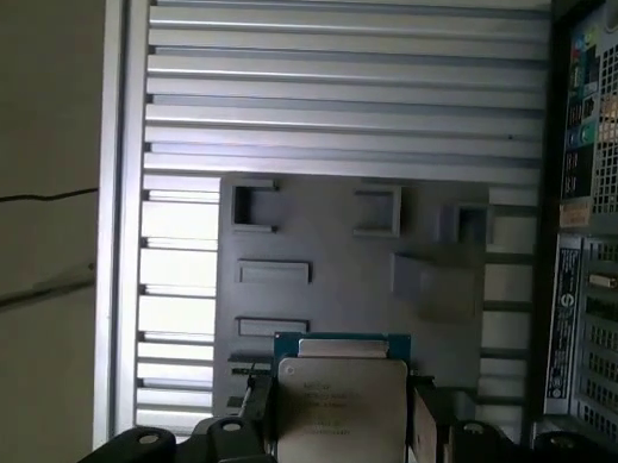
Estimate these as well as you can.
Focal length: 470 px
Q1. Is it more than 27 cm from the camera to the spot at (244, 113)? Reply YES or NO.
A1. YES

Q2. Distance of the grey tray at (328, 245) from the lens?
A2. Depth: 38.2 cm.

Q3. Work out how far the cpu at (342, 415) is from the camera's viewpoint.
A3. Roughly 15.3 cm from the viewpoint.

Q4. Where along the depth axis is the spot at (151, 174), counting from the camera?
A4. Roughly 39.1 cm from the viewpoint.

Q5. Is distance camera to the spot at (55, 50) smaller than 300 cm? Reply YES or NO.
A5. YES

